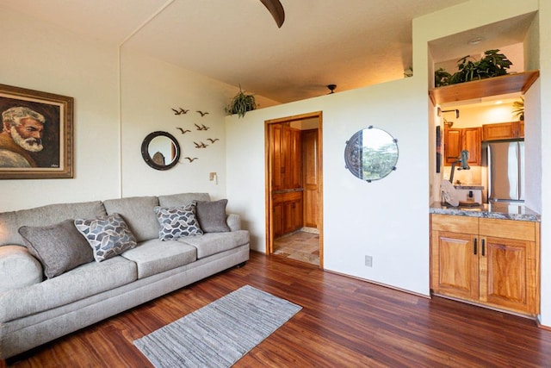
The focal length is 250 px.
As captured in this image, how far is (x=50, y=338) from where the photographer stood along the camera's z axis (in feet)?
5.75

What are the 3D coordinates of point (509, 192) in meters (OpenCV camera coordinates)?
(3.80, 0.14, 4.02)

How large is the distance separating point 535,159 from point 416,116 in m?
1.01

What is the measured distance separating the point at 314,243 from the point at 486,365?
2885 millimetres

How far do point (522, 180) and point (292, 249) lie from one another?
3.82 metres

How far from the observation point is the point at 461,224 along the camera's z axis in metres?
2.31

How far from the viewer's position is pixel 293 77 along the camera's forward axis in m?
3.97

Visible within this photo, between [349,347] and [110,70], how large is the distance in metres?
3.69

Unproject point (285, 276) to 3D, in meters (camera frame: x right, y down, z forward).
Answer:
(0.12, 1.12, 3.01)

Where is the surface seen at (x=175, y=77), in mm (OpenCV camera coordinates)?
(-1427, -1507, 3512)

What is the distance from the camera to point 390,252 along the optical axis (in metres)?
2.67

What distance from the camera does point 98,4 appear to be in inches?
86.7

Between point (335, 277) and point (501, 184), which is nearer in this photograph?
point (335, 277)

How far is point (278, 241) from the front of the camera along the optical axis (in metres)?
4.54

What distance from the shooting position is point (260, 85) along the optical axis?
14.1 ft

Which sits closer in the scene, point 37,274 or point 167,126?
point 37,274

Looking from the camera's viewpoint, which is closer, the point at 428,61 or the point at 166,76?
the point at 428,61

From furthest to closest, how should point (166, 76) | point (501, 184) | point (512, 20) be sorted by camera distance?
point (501, 184), point (166, 76), point (512, 20)

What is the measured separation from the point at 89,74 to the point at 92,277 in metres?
2.19

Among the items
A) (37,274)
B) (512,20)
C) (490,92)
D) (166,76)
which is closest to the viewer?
(37,274)

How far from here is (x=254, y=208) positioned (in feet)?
12.9

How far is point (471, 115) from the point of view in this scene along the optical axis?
491 centimetres

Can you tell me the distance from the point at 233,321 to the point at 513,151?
16.1 feet
